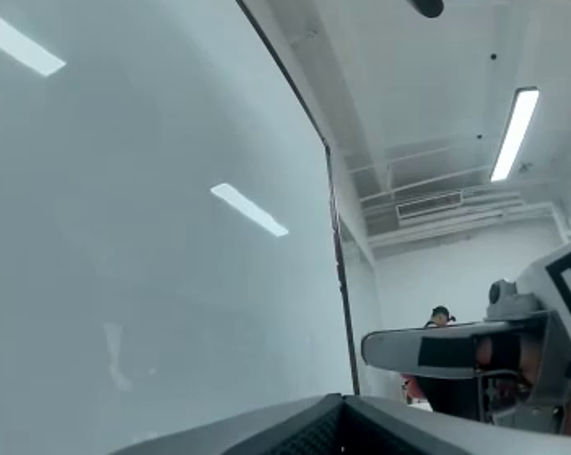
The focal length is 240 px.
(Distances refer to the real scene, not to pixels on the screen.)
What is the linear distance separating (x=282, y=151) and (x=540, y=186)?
4.321 meters

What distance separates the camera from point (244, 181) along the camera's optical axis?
22.8 centimetres

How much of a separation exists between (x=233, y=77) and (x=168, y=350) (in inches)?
10.16

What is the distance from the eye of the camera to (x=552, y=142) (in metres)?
1.934

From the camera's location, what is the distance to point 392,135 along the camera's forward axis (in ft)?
8.529

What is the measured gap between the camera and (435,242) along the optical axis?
337.9 centimetres

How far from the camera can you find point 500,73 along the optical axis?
168.3cm

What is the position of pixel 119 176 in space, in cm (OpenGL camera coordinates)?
(-8.7, 2.9, -12.4)

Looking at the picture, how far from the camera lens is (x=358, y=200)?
334.5 centimetres

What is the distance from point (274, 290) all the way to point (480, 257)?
12.917ft

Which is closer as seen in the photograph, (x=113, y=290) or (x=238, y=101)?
(x=113, y=290)

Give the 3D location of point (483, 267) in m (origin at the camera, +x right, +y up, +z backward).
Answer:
(2.857, -0.483, -2.807)

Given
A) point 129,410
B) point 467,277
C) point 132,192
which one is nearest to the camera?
point 129,410

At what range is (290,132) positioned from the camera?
363 millimetres

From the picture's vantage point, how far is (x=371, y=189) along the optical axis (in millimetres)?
3503

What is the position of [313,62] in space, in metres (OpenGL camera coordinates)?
(0.185, 1.470, -2.049)

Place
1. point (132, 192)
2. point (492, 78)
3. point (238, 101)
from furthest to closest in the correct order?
1. point (492, 78)
2. point (238, 101)
3. point (132, 192)

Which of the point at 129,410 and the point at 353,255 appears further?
the point at 353,255

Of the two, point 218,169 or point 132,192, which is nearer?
point 132,192

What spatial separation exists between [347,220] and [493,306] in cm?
228.7

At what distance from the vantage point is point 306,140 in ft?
1.392

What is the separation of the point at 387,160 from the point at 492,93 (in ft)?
4.612

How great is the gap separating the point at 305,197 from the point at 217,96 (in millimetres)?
177
